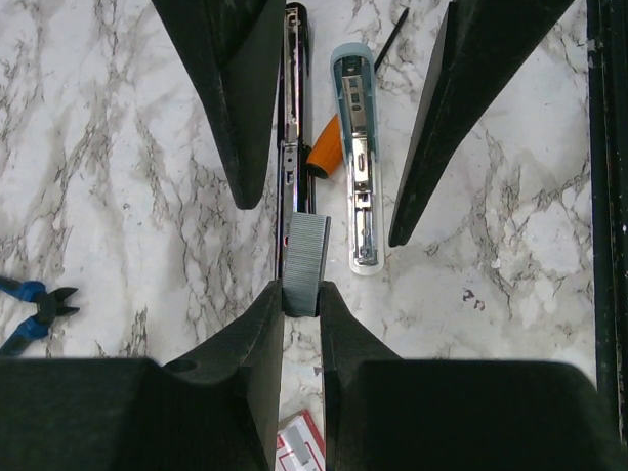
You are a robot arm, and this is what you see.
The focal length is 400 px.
(1) Quick sanity check: the surface at (411, 268) more than 6 inches out from the camera? (yes/no)
Solution: Yes.
(2) For this image, is the surface at (231, 448) less than 4 inches away from the camera? (yes/no)
Solution: Yes.
(3) Camera-wise, the surface at (479, 315) or the surface at (101, 288), which is closer? Answer in a sentence.
Solution: Pretty sure it's the surface at (479, 315).
(4) If I drew a straight line from the surface at (101, 288) to the surface at (584, 101), how long would it be? A rough figure will do. Tell me briefly.
Solution: Roughly 18 inches.
(5) What's the as-the-crow-flies distance from the surface at (411, 268) to the surface at (332, 211)? A rough figure will do. Tell me briefly.
Solution: approx 3 inches
(6) From this vantage point, how far off is the surface at (385, 261)? A rough figure will do. Answer in a sentence.
Solution: Its depth is about 13 inches.
(7) What depth does the camera see the surface at (332, 211) at? A rough figure will do. Tell me briefly.
Solution: Maybe 14 inches.
(8) How far is the surface at (584, 101) from where the picture was taken? A rough figure will do. Answer in a sentence.
Solution: The surface at (584, 101) sits about 13 inches away.
